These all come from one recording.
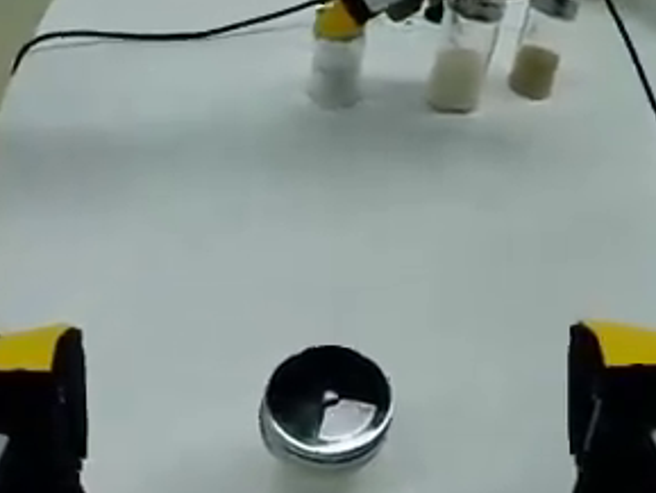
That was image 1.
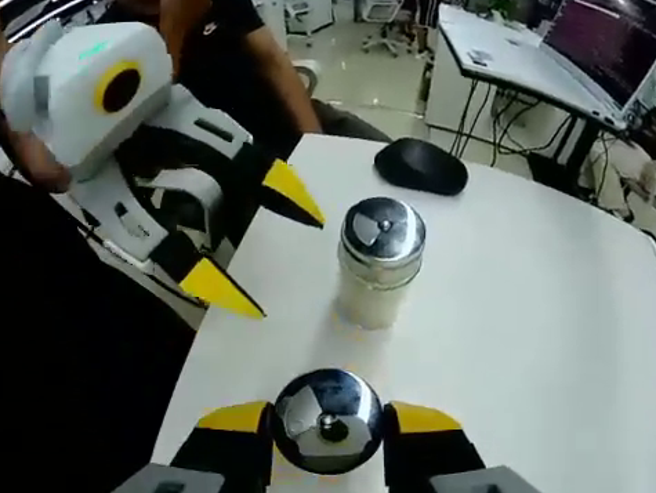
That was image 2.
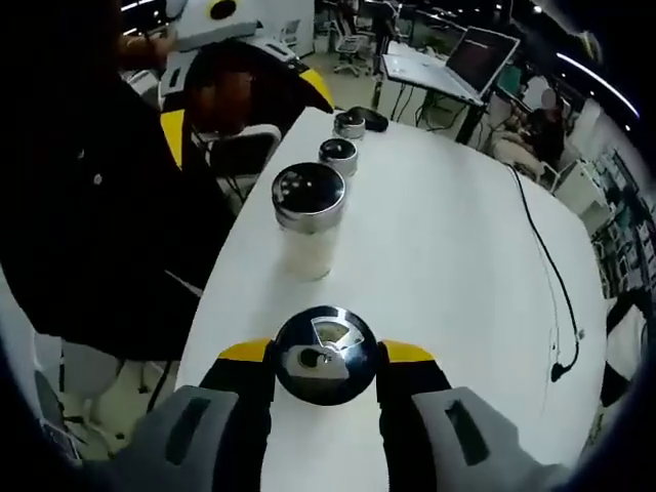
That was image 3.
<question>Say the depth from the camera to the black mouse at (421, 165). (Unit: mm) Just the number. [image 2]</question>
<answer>284</answer>
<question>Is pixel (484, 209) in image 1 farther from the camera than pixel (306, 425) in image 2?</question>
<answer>yes</answer>
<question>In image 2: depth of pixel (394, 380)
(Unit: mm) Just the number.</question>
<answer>182</answer>
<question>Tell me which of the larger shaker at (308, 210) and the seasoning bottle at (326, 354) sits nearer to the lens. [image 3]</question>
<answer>seasoning bottle</answer>
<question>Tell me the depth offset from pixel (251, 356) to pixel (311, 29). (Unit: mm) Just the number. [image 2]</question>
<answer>3133</answer>
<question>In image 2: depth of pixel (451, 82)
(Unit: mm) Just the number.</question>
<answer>1485</answer>
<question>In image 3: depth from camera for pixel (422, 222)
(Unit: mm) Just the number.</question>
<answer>296</answer>
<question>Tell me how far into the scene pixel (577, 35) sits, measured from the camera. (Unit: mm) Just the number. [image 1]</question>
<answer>645</answer>
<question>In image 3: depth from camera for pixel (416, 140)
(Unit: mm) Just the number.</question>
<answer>413</answer>
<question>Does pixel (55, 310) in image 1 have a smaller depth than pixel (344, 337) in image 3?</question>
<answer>no</answer>
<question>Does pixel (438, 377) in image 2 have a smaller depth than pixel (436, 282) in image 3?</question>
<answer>yes</answer>
